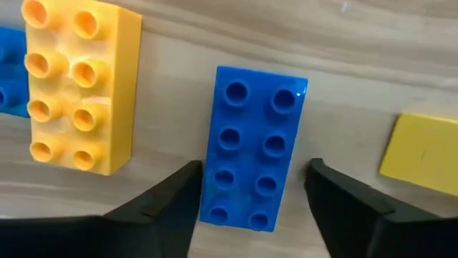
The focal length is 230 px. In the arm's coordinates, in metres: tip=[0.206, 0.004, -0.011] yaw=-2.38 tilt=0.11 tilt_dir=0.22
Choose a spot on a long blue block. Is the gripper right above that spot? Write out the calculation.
Long blue block: pixel (252, 147)
Going straight down, the gripper lands at: (256, 169)
Offset right in the image ~ -0.002 m
Offset up in the image ~ 0.018 m
Image right, in the arm's axes = (cos(yaw), sin(yaw)) = (cos(-2.38), sin(-2.38)) = (-0.724, -0.690)
Image up, in the arm's axes = (-sin(yaw), cos(yaw)) = (0.690, -0.724)
Move = offset right * image right + offset up * image up = -0.002 * (-0.724, -0.690) + 0.018 * (0.690, -0.724) = (0.014, -0.012) m
Goal = tip + move = (0.206, 0.004) + (0.014, -0.012) = (0.220, -0.008) m
Length of the move = sqrt(0.014**2 + (-0.012)**2) = 0.018 m
Lined up (within 0.02 m)? 0.018 < 0.02, so yes
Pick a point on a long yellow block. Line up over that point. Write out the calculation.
Long yellow block: pixel (78, 86)
Going straight down, the gripper lands at: (256, 169)
Offset right in the image ~ -0.065 m
Offset up in the image ~ 0.039 m
Image right, in the arm's axes = (cos(yaw), sin(yaw)) = (cos(-2.38), sin(-2.38)) = (-0.724, -0.690)
Image up, in the arm's axes = (-sin(yaw), cos(yaw)) = (0.690, -0.724)
Move = offset right * image right + offset up * image up = -0.065 * (-0.724, -0.690) + 0.039 * (0.690, -0.724) = (0.074, 0.017) m
Goal = tip + move = (0.206, 0.004) + (0.074, 0.017) = (0.280, 0.021) m
Length of the move = sqrt(0.074**2 + 0.017**2) = 0.076 m
Lined up before moving (within 0.02 m)? 0.076 >= 0.02, so no
